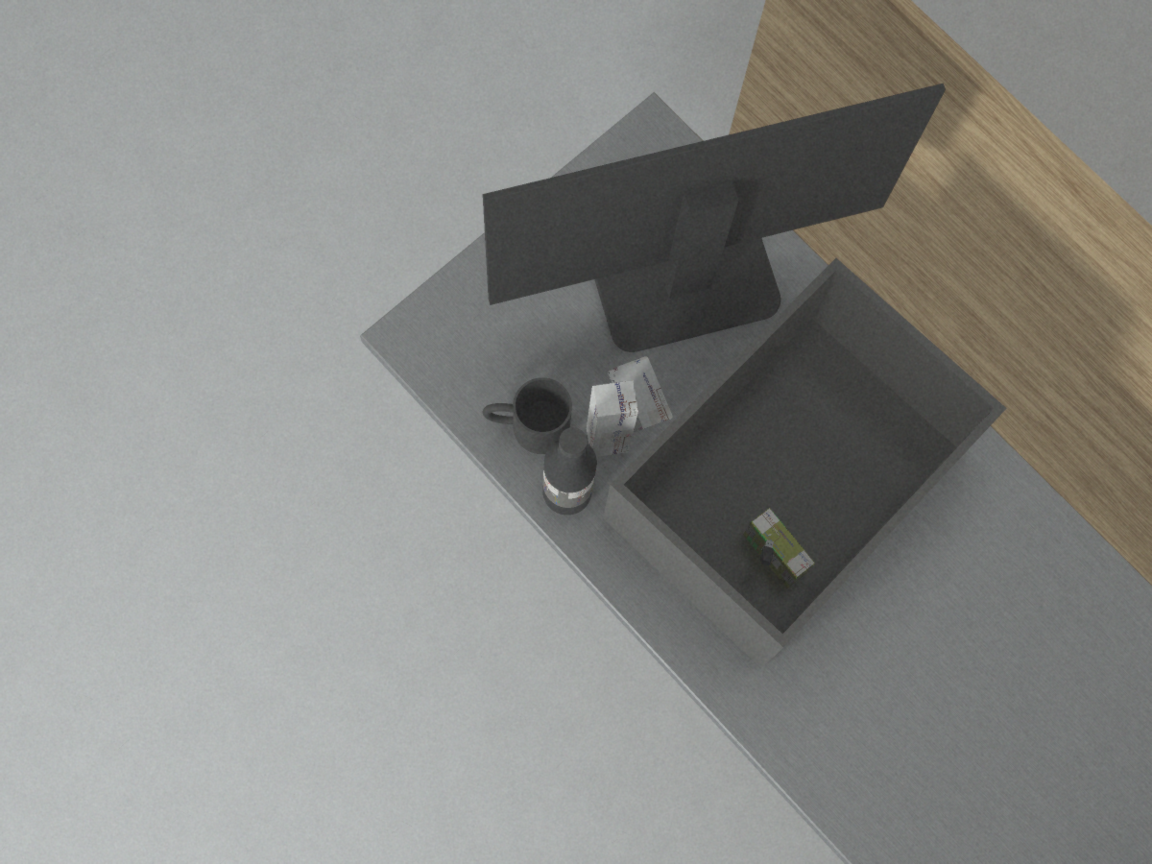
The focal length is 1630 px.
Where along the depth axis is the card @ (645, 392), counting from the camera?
6.6 ft.
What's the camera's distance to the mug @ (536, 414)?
6.6 ft.
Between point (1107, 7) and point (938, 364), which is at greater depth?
Point (1107, 7).
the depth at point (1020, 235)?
6.9 ft.
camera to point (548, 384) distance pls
6.4 ft.
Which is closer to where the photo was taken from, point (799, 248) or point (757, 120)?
Point (799, 248).
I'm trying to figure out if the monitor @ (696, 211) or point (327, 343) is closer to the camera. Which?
The monitor @ (696, 211).
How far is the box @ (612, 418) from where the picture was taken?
6.0 ft.
